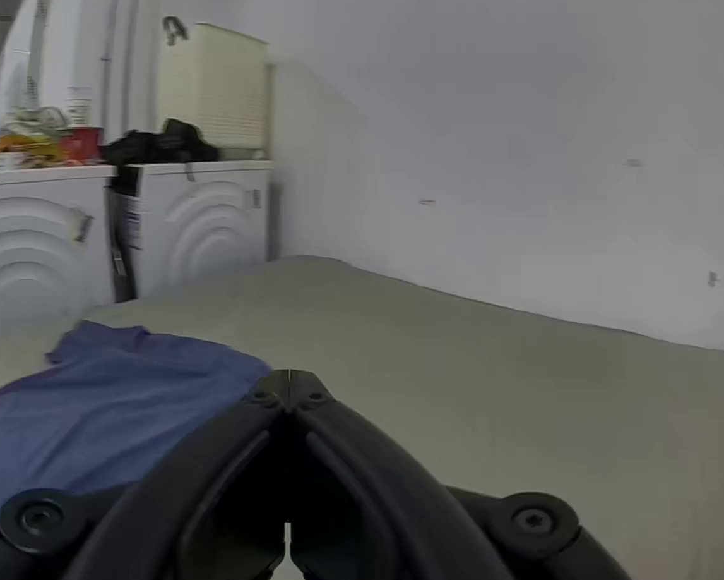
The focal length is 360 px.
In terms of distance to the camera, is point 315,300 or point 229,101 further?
point 229,101

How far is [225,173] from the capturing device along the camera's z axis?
3.539 feet

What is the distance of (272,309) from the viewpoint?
0.867 metres

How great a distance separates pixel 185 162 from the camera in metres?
0.926

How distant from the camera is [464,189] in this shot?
108.5 cm

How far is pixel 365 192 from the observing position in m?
1.252

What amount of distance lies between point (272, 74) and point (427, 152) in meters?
0.768

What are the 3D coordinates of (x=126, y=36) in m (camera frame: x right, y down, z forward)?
(-1.150, -1.234, 1.194)

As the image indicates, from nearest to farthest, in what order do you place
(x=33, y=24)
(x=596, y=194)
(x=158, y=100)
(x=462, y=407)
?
1. (x=462, y=407)
2. (x=596, y=194)
3. (x=158, y=100)
4. (x=33, y=24)

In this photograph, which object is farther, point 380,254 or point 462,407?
point 380,254

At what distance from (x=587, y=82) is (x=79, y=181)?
1.419 metres

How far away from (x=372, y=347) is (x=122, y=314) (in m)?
0.571

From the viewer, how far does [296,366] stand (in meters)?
0.648

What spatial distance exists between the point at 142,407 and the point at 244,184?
36.14 inches

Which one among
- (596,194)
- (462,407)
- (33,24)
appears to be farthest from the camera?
(33,24)

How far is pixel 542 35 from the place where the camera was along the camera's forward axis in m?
0.816

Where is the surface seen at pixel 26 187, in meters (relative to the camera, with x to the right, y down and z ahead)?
(-0.751, -0.195, 0.537)

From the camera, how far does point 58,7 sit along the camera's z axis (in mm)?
1078

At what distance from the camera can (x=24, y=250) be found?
57.7cm

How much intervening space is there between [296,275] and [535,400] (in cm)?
77.2

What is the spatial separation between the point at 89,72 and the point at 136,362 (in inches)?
60.59

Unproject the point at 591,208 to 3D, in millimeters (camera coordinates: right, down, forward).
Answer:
(683, -196, 913)

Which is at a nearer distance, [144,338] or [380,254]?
[144,338]
